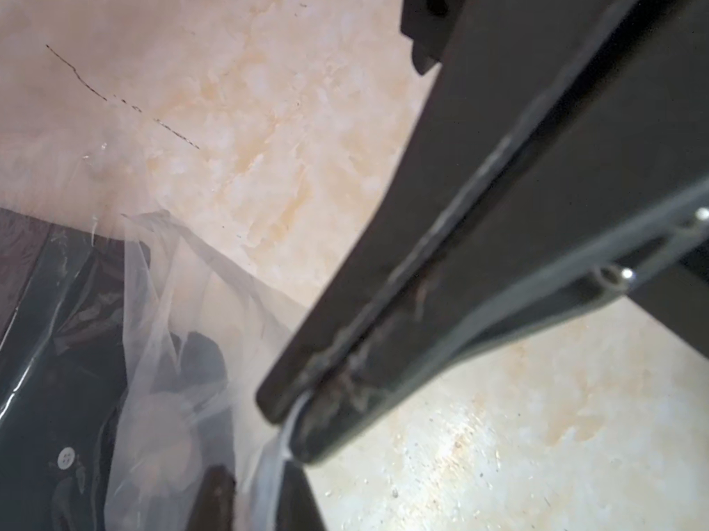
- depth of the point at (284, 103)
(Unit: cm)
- about 36.8 centimeters
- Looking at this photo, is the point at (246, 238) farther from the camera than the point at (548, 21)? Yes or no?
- yes
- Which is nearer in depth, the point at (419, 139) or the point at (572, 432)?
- the point at (419, 139)
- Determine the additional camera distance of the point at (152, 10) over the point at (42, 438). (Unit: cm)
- about 7.8 centimeters
